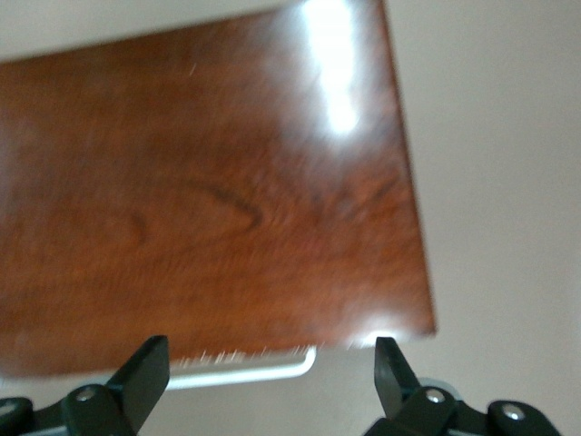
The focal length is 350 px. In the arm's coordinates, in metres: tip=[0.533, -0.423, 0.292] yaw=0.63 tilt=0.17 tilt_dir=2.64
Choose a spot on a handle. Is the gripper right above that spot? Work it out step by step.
Handle: pixel (245, 371)
Going straight down, the gripper lands at: (288, 315)
Error right in the image ≈ -0.047 m
Error up in the image ≈ -0.065 m
Image right, in the arm's axes = (cos(yaw), sin(yaw)) = (cos(0.63), sin(0.63)) = (0.808, 0.589)
Image up, in the arm's axes = (-sin(yaw), cos(yaw)) = (-0.589, 0.808)
Move = error right × image right + error up × image up = -0.047 × (0.808, 0.589) + (-0.065) × (-0.589, 0.808) = (0.000, -0.080) m
New position = tip + move = (0.533, -0.423) + (0.000, -0.080) = (0.533, -0.503) m
Distance to move = √(0.000² + (-0.080)²) = 0.080 m
Lined up (within 0.02 m)? 0.080 ≥ 0.02, so no
